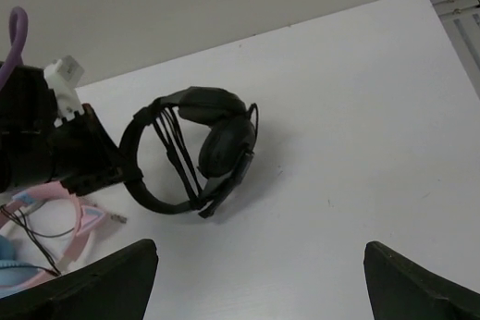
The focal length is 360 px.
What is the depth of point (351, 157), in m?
0.510
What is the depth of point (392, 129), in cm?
51.5
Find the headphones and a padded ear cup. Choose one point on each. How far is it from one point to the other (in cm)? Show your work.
Headphones: at (226, 154), depth: about 43.3 cm
Padded ear cup: at (232, 136), depth: about 43.2 cm
Difference in the image plane: about 2.3 cm
Depth difference = 43.3 - 43.2 = 0.1 cm
Distance = sqrt(difference in the image plane^2 + depth difference^2) = sqrt(2.3^2 + 0.1^2) = 2.3 cm
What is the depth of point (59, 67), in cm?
39.2
